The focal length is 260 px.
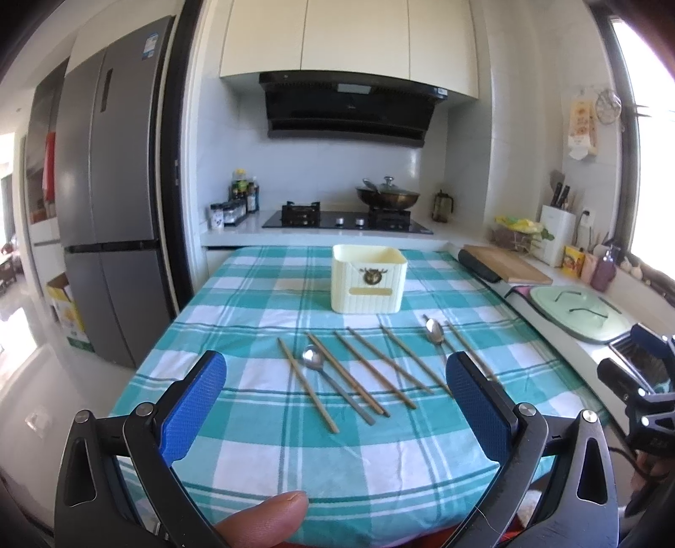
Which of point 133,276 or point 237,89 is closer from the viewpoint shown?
point 133,276

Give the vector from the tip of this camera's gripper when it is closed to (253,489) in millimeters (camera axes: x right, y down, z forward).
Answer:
(-91, 200, 79)

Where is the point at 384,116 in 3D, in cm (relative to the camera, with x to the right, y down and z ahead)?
(25.8, -84.9, 116.0)

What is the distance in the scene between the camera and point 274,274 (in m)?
0.76

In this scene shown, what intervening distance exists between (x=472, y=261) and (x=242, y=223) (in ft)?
3.20

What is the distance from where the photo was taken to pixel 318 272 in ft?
2.58

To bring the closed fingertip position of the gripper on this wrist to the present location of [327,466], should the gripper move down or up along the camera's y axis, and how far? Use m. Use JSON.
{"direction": "down", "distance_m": 0.186}

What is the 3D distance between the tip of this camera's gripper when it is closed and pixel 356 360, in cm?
33.1

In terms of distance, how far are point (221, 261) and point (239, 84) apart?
91.3 cm

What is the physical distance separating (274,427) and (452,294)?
0.58 meters

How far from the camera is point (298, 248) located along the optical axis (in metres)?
0.96

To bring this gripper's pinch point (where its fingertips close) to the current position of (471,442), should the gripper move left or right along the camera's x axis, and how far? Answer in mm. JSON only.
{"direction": "right", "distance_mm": 186}

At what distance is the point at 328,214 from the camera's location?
1.35 metres

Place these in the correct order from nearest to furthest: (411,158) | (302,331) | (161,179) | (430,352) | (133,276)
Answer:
(430,352) → (302,331) → (161,179) → (133,276) → (411,158)

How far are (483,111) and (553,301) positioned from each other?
38.40 inches

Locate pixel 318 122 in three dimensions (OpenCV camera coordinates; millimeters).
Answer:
(-86, -824, 1190)

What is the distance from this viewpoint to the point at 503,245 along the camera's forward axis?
0.96 m

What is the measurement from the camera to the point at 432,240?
1004 millimetres

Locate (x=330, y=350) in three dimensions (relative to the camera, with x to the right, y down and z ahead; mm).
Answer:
(-8, 130, 461)

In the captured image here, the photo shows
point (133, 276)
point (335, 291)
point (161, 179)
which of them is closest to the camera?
point (335, 291)

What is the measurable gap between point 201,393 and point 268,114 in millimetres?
1402

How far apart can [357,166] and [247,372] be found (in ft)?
4.34

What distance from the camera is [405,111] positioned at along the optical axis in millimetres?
1129

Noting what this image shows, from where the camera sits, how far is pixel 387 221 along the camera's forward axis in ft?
3.90

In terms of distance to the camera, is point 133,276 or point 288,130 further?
point 288,130

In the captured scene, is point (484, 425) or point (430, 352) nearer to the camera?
point (484, 425)

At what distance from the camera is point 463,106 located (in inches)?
42.60
